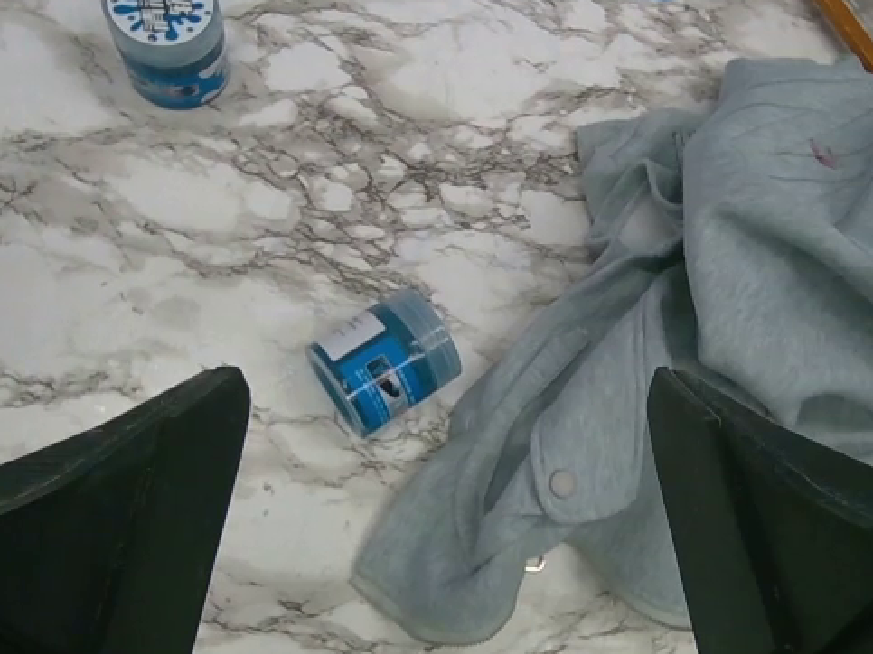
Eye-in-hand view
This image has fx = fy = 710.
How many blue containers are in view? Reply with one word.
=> Two
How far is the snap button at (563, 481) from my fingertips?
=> I'd put it at 25.8 cm.
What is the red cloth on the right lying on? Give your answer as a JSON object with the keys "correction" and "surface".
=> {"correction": "The cloth is grey-blue, not red.", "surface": "a white marble-patterned surface with grey-brown veins"}
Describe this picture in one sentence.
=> A gripper's two dark fingers reach over a white marble-patterned surface where blue containers lie near a crumpled grey-blue garment.
